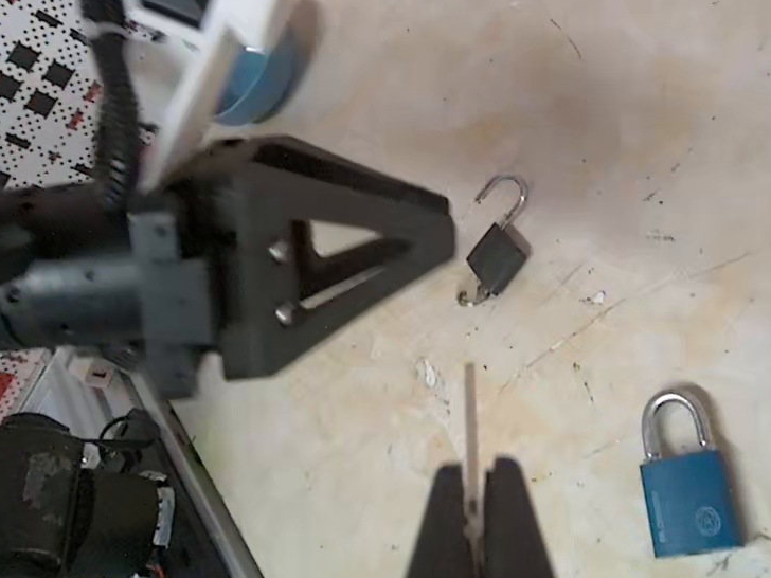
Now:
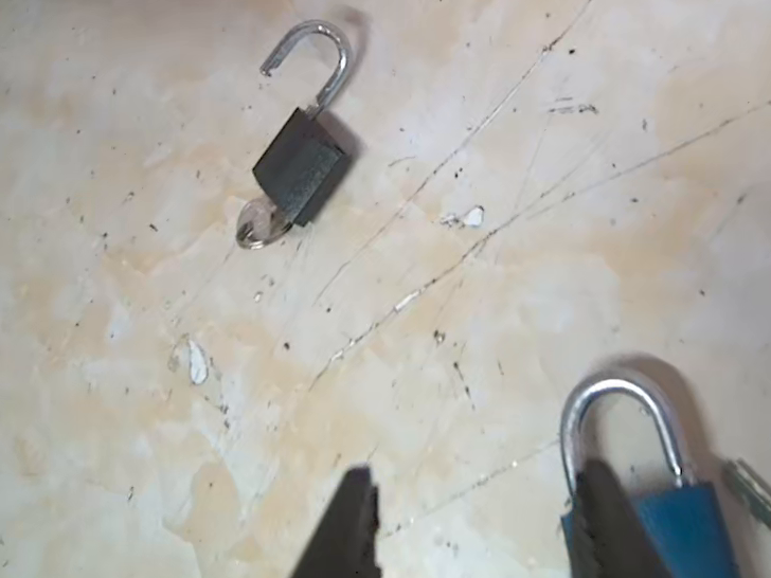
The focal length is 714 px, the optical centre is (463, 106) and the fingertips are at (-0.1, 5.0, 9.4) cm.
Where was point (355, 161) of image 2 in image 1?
[528, 258]
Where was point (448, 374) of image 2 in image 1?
[581, 388]
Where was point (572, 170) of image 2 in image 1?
[658, 274]
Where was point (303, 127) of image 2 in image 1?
[497, 235]
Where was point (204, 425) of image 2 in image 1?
[434, 411]
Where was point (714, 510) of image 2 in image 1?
[720, 466]
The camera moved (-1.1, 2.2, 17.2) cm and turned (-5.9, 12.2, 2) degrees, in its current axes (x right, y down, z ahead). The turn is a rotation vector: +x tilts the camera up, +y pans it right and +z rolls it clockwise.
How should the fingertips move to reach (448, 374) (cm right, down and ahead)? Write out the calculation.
Match in image 1: (581, 388)
Lens distortion: small, but non-square pixels can throw off triangulation
Depth by eye ~ 21.2 cm
Right of the camera ~ -0.5 cm
Down from the camera ~ 7.5 cm
Offset = (right, down, depth) - fingertips = (-0.5, 7.5, 21.2) - (-0.1, 5.0, 9.4) = (-0.4, 2.5, 11.8) cm
Between the fingers? no
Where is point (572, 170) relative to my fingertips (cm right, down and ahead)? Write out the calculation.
Match in image 1: (658, 274)
Lens distortion: small
With the camera's turn undone = (658, 274) rotated by (5.9, -12.2, -2) degrees = (503, 189)
Shift in x = 503 - 572 = -69 px
Pixels from centre = 503 - 463 = 40 px
Depth = (focal length * move right - pixels from centre * move ahead) / shift = (714 * (-1.1) - 40 * 17.2) / (-69) = (-785.4 - 688) / (-69) = -1473.4 / (-69) = 21.4 cm
Right of the camera = (x - centre x) * depth / focal length = (572 - 463) * 21.4 / 714 = 3.3 cm
Down from the camera = (y - centre y) * depth / focal length = (170 - 106) * 21.4 / 714 = 1.9 cm
Offset = (right, down, depth) - fingertips = (3.3, 1.9, 21.4) - (-0.1, 5.0, 9.4) = (3.4, -3.1, 12.0) cm
Between the fingers? no
